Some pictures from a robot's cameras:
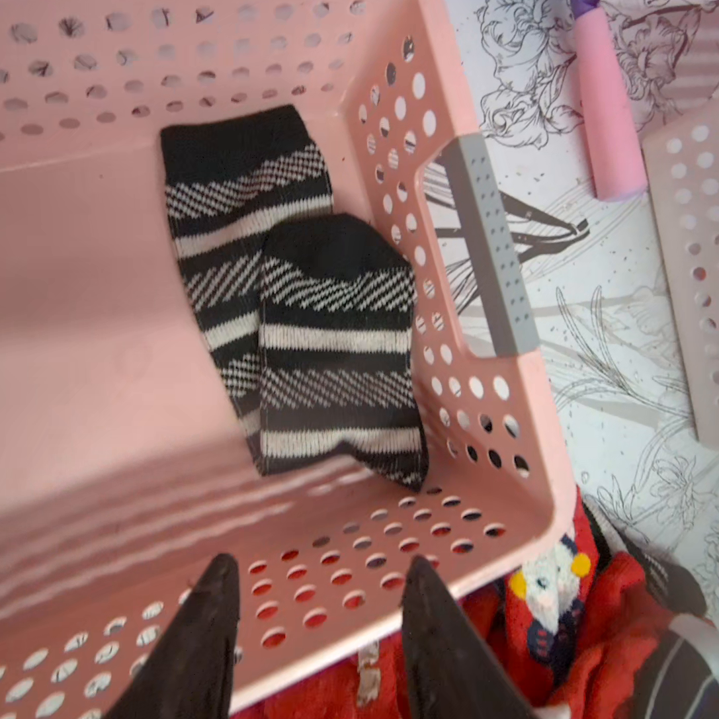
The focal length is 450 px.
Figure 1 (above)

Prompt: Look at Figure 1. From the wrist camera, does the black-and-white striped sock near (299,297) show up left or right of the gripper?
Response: Left.

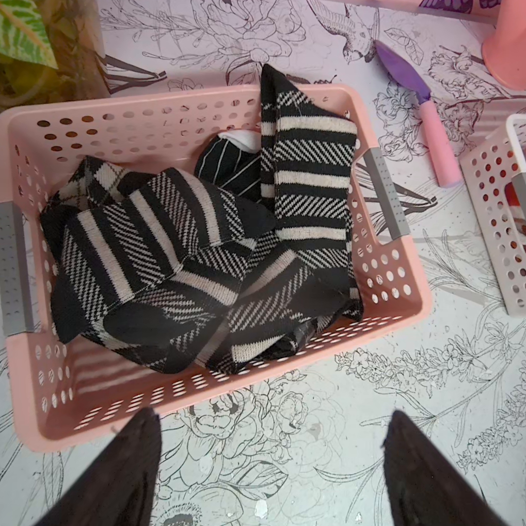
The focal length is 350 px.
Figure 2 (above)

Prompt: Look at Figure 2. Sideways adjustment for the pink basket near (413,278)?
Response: Right: 4.6 inches.

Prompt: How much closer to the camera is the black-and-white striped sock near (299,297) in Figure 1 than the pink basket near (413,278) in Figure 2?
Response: 2.8 inches.

